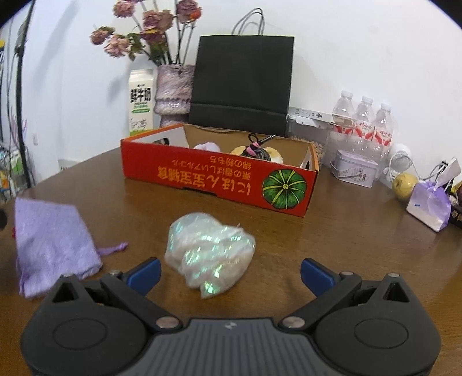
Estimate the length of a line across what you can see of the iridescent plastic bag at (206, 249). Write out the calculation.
Physical span ≈ 4.9 cm
Opposite edges: (185, 279), (225, 225)
Span in pixels = √((225 - 185)² + (279 - 225)²) = 67 px
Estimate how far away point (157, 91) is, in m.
0.509
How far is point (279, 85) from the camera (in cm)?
42.4
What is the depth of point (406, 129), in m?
0.447
